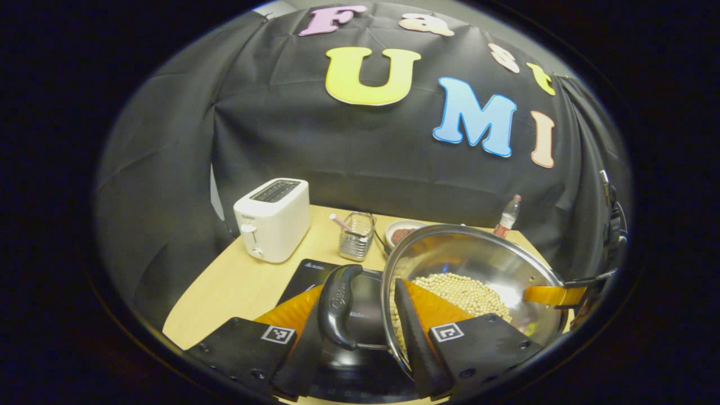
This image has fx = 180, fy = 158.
- closest between pixel (233, 184) and the bench located at (236, 287): The bench located at (236, 287)
- depth of pixel (323, 305): 0.09 meters
- the pot located at (478, 264) depth from viewpoint: 0.22 meters
- sensor-to-toaster located at (273, 219) distance: 0.37 meters
- farther from viewpoint the induction cooktop located at (315, 273) vs pixel (441, 320): The induction cooktop located at (315, 273)
- camera range to pixel (378, 244): 0.55 meters
